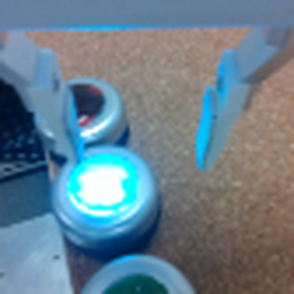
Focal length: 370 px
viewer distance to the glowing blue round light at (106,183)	22.9 cm.
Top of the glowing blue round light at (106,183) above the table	4.6 cm.
